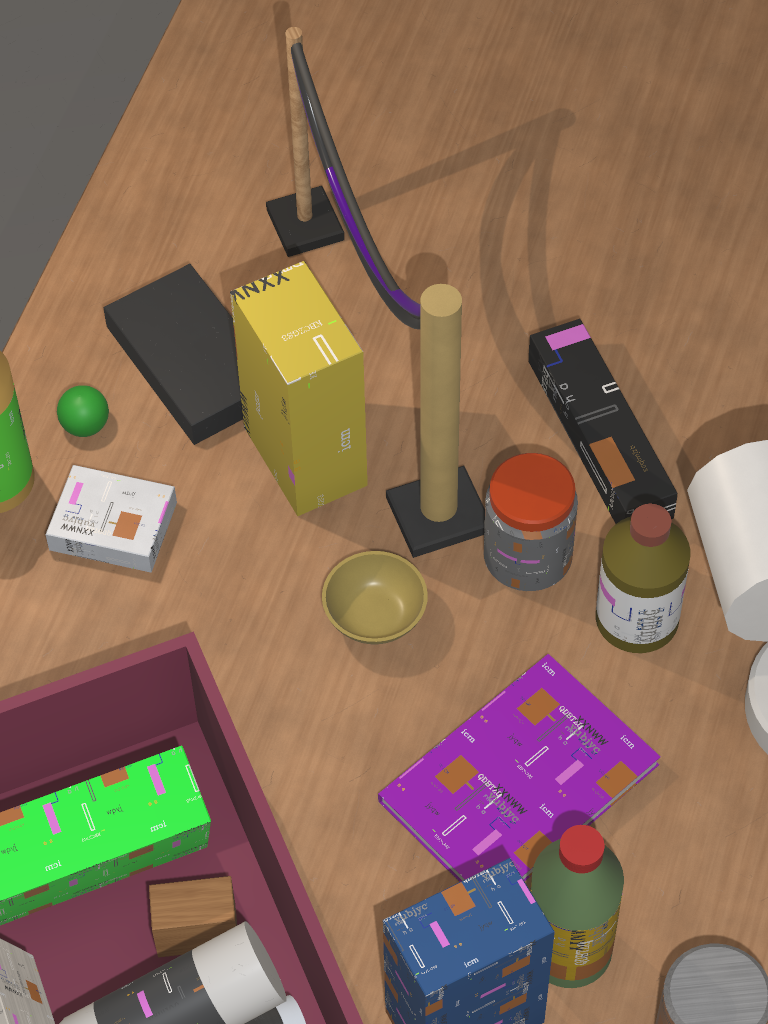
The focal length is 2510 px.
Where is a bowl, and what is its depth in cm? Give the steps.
Position in the image: (374, 597)
Opposite edges: (322, 597), (426, 597)
Size in pixels = 426 - 322 = 104 px
Physical size ≈ 8.2 cm
Depth = focal length * physical size / size in pixels = 2510 * 8.2 / 104 = 197.9 cm
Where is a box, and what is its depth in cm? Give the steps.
Position in the image: (599, 421)
Opposite edges: (572, 443), (631, 410)
Size in pixels = sqrt((631 - 572)^2 + (443 - 410)^2) = 68 px
Physical size ≈ 5.7 cm
Depth = focal length * physical size / size in pixels = 2510 * 5.7 / 68 = 210.4 cm
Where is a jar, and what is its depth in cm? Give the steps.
Position in the image: (530, 522)
Opposite edges: (485, 520), (575, 523)
Size in pixels = sqrt((575 - 485)^2 + (523 - 520)^2) = 90 px
Physical size ≈ 7.0 cm
Depth = focal length * physical size / size in pixels = 2510 * 7.0 / 90 = 195.2 cm
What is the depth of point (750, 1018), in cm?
168.7
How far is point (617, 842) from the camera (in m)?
1.878
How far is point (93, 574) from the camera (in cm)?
201.2
